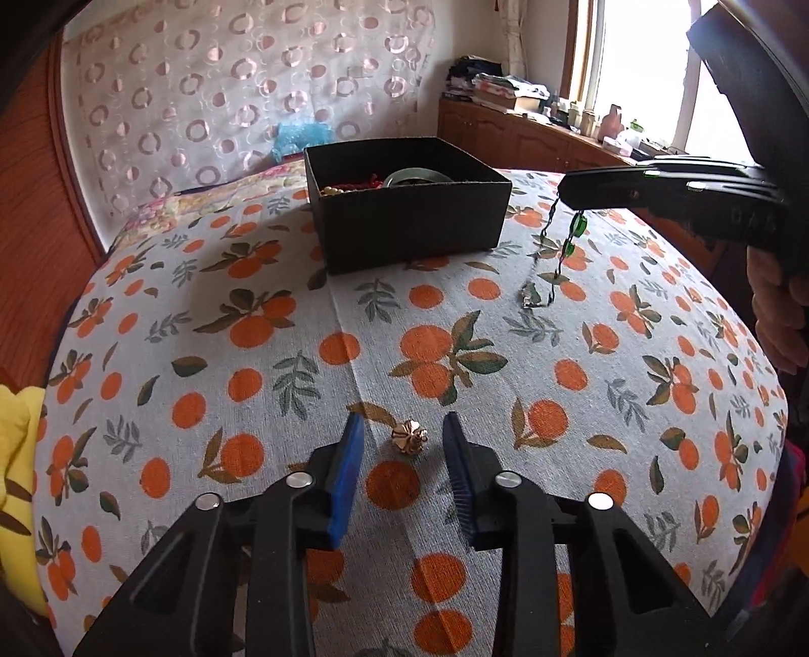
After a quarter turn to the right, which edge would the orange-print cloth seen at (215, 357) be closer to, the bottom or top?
top
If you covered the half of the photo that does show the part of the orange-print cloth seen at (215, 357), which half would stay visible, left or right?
right
